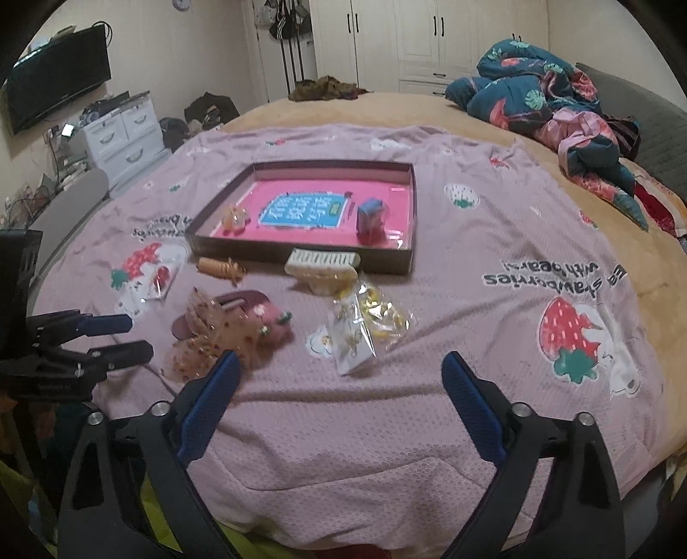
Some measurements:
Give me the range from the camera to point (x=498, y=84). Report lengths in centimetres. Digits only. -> 74.5
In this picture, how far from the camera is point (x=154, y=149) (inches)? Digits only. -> 47.3
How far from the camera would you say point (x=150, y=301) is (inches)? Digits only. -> 11.0
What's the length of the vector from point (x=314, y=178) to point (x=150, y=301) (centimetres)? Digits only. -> 34.5
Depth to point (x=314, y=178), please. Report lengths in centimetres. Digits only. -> 45.8
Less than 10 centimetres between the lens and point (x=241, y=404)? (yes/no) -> no
